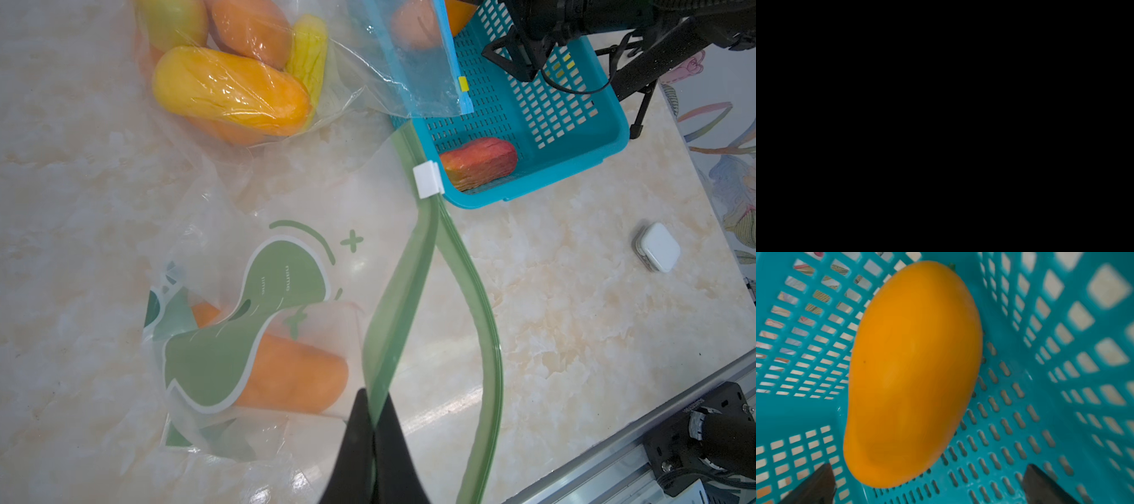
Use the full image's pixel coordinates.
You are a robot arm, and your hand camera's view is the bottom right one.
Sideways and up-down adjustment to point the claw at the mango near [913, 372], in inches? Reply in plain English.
To point right at the mango near [913, 372], I need to shift 0.4 inches left and 1.9 inches up.
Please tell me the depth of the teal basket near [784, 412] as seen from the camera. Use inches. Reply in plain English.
Looking through the camera, the teal basket near [784, 412] is about 7.0 inches away.
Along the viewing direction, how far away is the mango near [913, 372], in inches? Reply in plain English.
In this image, the depth of the mango near [913, 372] is roughly 3.4 inches.
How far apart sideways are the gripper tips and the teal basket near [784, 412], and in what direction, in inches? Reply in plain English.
The horizontal offset in the image from the tool tip to the teal basket near [784, 412] is 5.5 inches left.
